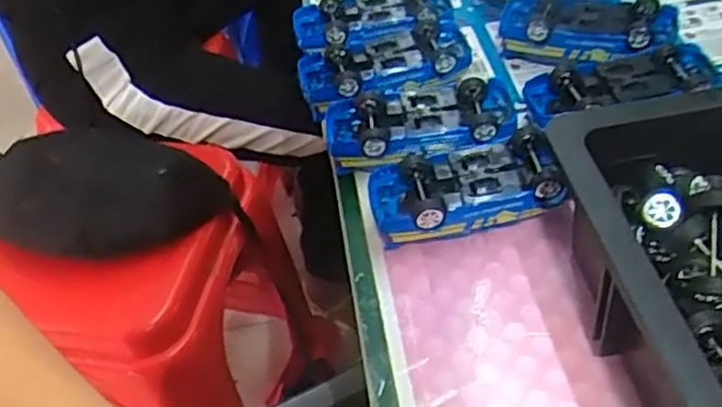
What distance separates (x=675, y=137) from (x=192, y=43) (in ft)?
3.016

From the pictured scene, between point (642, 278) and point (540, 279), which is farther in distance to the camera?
point (540, 279)

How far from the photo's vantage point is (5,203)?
775 millimetres

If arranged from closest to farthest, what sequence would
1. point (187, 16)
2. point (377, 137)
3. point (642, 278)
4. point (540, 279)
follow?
point (642, 278) < point (540, 279) < point (377, 137) < point (187, 16)

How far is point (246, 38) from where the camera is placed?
1.598 m

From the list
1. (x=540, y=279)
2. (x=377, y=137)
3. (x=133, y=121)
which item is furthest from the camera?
(x=133, y=121)

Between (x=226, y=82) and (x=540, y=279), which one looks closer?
(x=540, y=279)

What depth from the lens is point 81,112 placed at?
101.9 cm

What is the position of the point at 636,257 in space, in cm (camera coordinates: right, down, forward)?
(13.2, 2.6, 34.0)

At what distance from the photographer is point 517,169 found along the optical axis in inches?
18.30

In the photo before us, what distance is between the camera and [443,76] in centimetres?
55.2

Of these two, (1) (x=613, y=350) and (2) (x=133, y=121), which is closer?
(1) (x=613, y=350)

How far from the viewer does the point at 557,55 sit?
1.950 ft

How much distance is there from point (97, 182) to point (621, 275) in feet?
1.938

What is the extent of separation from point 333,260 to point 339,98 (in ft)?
2.136

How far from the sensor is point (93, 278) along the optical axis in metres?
0.743

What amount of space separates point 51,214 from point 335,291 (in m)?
0.565

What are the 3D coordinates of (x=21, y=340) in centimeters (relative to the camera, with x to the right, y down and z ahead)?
(-14.8, 6.0, 30.9)

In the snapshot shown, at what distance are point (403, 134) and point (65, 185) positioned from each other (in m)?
0.444

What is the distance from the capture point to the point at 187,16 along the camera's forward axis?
1.160 metres

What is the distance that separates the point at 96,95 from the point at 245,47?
66.9cm

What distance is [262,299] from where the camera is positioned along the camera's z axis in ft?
3.959

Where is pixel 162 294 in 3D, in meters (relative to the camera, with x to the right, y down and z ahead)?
(-0.209, 0.096, 0.747)
